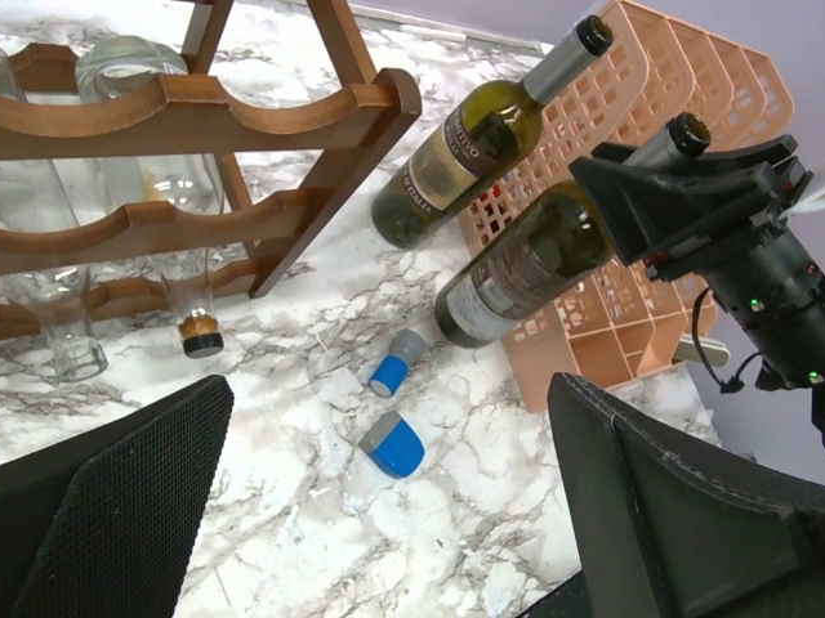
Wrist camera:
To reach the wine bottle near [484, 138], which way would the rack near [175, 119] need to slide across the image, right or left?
Right.
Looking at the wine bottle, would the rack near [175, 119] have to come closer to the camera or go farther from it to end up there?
Farther.
